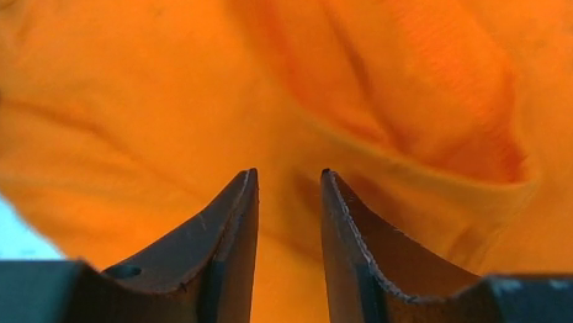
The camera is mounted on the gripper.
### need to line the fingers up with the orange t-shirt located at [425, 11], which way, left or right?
right

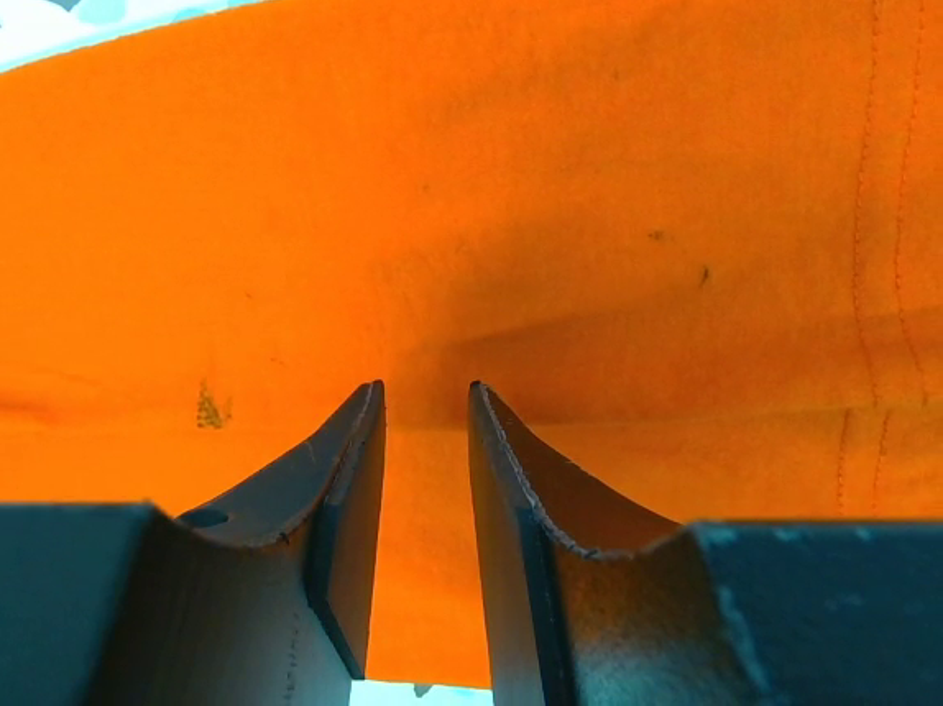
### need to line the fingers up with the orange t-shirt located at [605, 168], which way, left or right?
right

